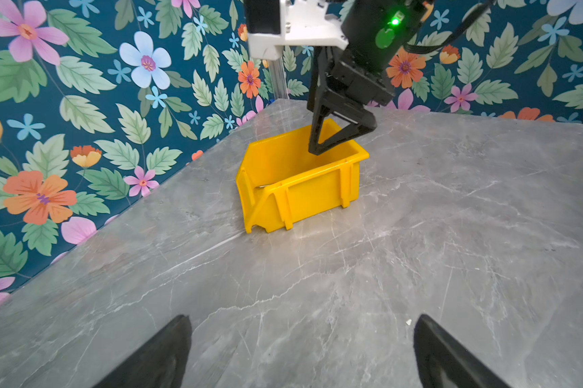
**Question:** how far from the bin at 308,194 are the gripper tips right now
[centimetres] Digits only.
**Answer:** 22.4

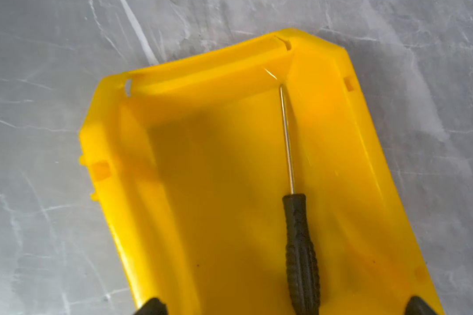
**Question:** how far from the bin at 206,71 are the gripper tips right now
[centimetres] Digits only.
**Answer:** 12.0

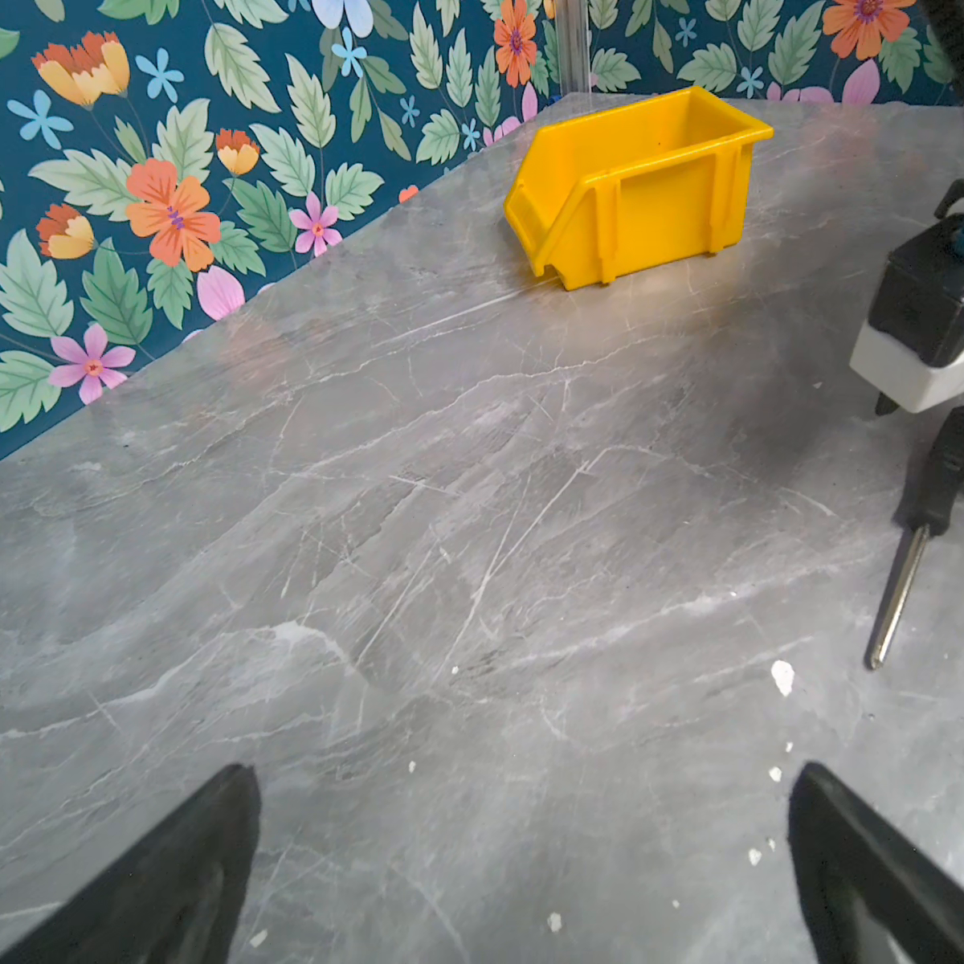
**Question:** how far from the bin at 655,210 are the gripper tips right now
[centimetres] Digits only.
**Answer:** 40.2

